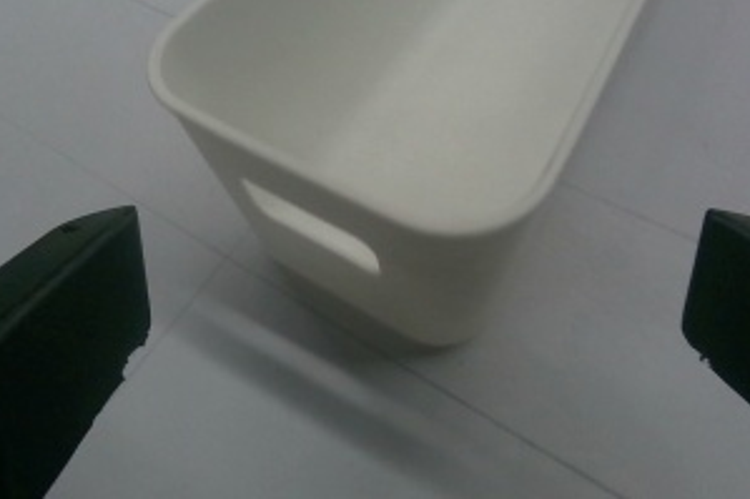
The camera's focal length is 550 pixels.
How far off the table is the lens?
188 millimetres
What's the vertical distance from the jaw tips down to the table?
88 millimetres
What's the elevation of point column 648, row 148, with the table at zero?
0 millimetres
